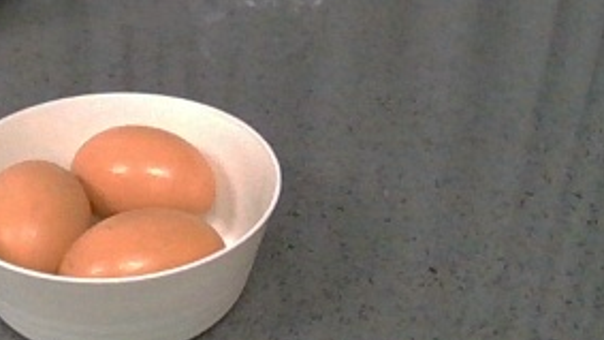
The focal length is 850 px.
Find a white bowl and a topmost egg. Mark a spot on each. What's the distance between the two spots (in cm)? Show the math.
White bowl: pixel (137, 315), depth ≈ 26.5 cm
Topmost egg: pixel (131, 165), depth ≈ 31.9 cm
Offset across the image ≈ 4.5 cm
Depth offset = 31.9 - 26.5 = 5.4 cm
Total distance = √(offset across the image² + depth offset²) = √(4.5² + 5.4²) = 7.0 cm
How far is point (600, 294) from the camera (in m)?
0.315
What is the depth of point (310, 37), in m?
0.523
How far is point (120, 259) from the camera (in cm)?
26.7
